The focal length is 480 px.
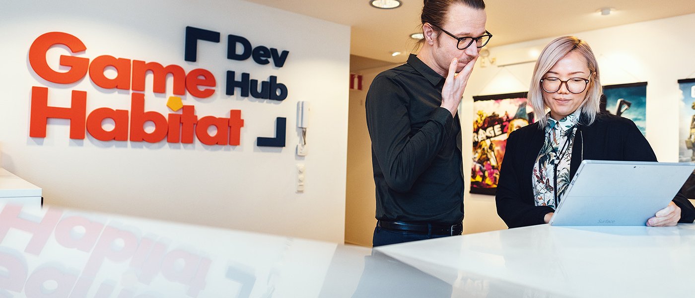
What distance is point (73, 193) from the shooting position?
11.1 ft

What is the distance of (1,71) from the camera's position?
3115 millimetres

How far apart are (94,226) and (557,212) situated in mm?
1179

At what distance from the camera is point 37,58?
322 cm

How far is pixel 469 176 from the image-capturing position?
5961 mm

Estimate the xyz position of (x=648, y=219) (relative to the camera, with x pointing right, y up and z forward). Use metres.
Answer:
(0.84, -0.20, 1.35)

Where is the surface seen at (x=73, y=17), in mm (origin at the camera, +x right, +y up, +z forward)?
(-1899, 909, 3355)

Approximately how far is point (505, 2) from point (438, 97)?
9.67 feet

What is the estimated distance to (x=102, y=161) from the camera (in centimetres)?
349

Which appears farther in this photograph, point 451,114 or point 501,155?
point 501,155

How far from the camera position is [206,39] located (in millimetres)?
3947

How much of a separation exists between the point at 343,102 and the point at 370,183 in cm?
248

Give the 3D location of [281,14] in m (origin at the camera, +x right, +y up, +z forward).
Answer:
(-0.61, 1.23, 4.45)

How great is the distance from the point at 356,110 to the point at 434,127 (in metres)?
6.09

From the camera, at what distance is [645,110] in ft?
14.7

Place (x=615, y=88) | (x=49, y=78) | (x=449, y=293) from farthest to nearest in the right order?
(x=615, y=88) > (x=49, y=78) > (x=449, y=293)

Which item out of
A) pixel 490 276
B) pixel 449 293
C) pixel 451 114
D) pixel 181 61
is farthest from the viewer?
pixel 181 61

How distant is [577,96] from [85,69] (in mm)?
3156

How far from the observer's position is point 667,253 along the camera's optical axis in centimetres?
81

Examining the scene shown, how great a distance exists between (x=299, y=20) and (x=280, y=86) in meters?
0.68

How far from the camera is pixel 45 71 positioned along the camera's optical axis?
325 centimetres

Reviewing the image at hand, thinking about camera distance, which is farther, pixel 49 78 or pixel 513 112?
pixel 513 112
